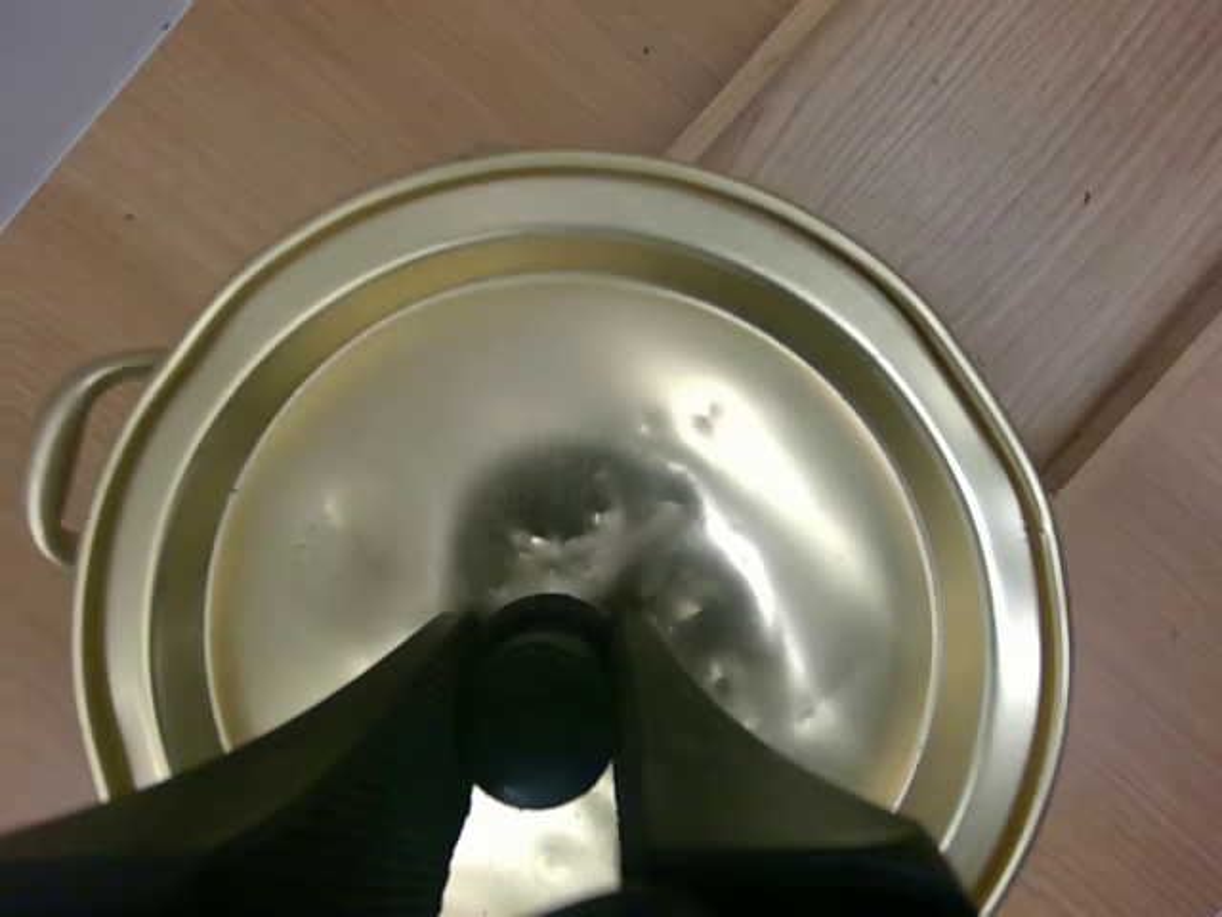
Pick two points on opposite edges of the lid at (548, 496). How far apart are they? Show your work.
Physical size: about 16.0 cm
Edge pixels: (125, 442), (1059, 563)
Size in the image = sqrt((1059 - 125)^2 + (563 - 442)^2) = 942 px
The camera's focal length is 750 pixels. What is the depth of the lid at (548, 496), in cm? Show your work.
Depth = focal length * physical size / size in the image = 750 * 16.0 / 942 = 12.7 cm
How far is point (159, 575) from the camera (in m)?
0.130
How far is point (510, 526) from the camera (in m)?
0.137
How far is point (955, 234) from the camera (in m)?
0.230
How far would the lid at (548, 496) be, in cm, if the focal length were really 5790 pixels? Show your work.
Depth = focal length * physical size / size in the image = 5790 * 16.0 / 942 = 98.3 cm
